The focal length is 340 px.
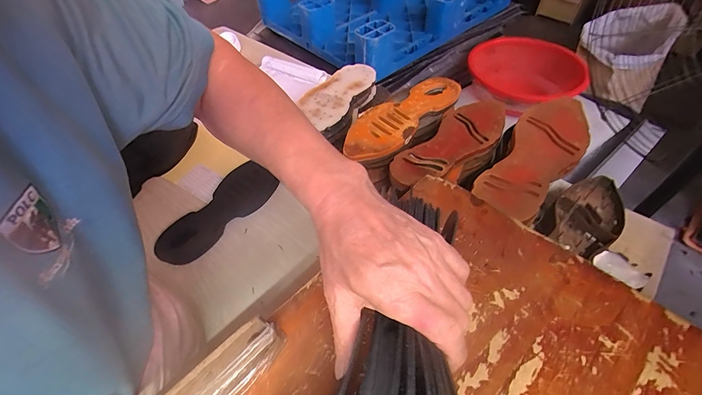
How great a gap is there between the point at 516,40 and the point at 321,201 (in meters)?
1.46

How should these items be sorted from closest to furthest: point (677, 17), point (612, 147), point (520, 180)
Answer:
1. point (520, 180)
2. point (612, 147)
3. point (677, 17)

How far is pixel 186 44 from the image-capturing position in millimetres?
290

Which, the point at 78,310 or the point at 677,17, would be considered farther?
the point at 677,17

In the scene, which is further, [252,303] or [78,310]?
[252,303]

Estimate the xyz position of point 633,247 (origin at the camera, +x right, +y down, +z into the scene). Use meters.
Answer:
(0.498, 0.089, 0.596)

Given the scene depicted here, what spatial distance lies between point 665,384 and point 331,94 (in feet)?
2.15

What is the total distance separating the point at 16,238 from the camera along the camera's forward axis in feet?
0.61

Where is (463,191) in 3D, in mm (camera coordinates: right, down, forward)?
(141, -7, 423)

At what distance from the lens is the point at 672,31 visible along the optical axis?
139.6 cm

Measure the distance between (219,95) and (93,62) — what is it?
0.335 feet

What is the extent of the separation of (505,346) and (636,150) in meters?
1.08

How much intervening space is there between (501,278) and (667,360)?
5.64 inches

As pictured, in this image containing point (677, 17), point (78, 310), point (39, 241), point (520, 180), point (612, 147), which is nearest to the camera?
point (39, 241)

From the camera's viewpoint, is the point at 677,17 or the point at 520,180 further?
the point at 677,17

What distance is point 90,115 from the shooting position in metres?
0.23

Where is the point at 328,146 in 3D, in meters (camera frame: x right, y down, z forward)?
(-0.020, -0.045, 0.294)

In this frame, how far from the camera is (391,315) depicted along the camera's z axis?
0.747 ft

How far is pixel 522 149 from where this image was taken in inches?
21.52

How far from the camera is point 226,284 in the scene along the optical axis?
0.57 metres

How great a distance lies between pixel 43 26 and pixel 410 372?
0.30 meters

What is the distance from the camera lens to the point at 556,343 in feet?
1.00

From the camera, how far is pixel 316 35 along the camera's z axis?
3.645 ft
